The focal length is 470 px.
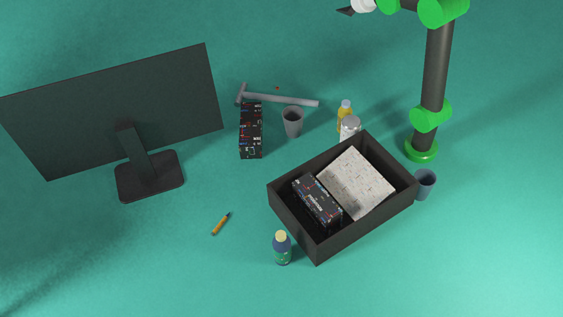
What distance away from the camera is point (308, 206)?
1.422m

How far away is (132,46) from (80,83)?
85.8cm

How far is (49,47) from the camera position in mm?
2059

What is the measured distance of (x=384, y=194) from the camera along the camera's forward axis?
1.415 metres

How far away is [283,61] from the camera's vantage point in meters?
1.931

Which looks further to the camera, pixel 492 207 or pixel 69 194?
pixel 69 194

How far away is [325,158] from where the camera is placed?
1.514m

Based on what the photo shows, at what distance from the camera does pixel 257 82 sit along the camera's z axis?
1.868 metres

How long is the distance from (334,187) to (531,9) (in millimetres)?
1312

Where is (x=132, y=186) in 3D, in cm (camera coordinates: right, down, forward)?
(-50.1, 9.4, 158.6)

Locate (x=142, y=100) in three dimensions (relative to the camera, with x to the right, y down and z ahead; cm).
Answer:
(-39.8, -16.6, 135.2)

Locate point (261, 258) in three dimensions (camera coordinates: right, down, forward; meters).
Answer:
(-0.059, 0.301, 1.417)

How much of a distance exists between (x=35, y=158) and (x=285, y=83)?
924 mm

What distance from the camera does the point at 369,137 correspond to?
152.8cm

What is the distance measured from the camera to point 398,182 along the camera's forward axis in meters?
1.506

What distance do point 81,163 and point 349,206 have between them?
2.730ft

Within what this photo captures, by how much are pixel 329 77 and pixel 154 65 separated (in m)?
0.799

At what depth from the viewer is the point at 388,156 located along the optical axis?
1483 mm

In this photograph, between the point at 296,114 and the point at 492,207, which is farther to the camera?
the point at 296,114

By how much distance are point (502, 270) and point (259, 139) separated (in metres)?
0.844
